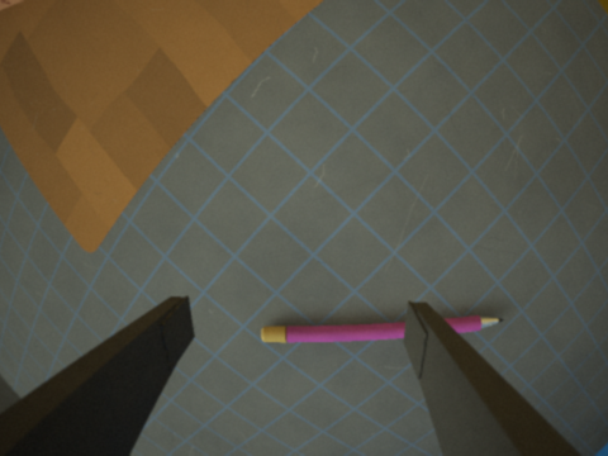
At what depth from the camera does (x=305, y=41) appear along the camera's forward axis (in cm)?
15.1

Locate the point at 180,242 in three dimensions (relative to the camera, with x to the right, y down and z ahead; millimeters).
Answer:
(-67, 8, 177)

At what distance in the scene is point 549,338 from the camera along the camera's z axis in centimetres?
17.4

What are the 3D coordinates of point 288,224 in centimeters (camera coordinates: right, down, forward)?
(-0.8, -0.2, 17.0)

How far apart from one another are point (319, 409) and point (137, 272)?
13.9cm

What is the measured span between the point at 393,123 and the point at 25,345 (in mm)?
320

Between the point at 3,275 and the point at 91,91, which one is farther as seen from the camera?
the point at 3,275

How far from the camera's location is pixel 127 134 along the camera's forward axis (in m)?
0.17

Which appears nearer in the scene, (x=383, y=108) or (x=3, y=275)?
(x=383, y=108)

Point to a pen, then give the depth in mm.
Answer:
(362, 331), 171 mm

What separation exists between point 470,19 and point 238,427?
0.29 meters

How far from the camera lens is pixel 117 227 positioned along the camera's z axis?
178 mm

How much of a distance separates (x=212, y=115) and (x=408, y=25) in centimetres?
10.9

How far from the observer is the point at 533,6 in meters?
0.13

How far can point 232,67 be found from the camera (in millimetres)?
156

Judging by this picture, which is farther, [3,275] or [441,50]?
[3,275]

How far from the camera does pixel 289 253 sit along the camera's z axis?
6.83 inches

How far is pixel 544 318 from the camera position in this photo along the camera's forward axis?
17.2cm
